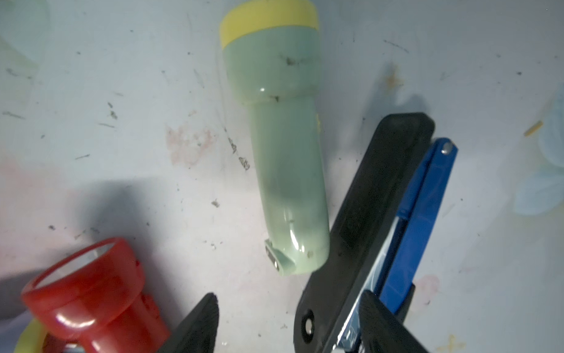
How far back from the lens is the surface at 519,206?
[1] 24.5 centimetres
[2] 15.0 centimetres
[2]
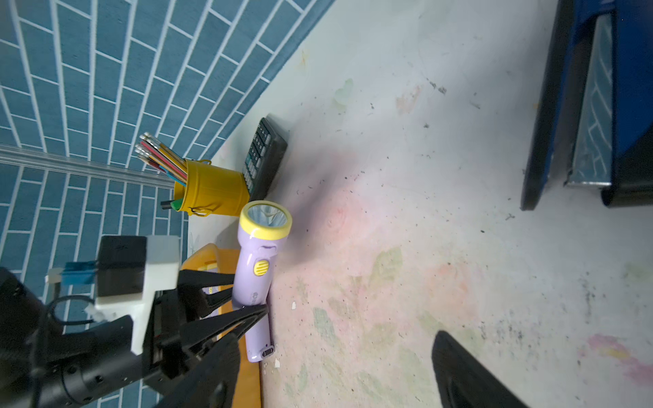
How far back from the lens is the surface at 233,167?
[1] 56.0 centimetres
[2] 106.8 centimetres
[1]
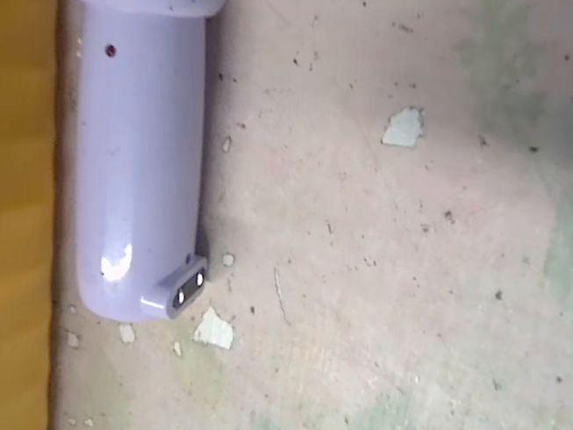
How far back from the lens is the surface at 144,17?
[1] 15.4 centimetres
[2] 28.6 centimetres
[1]
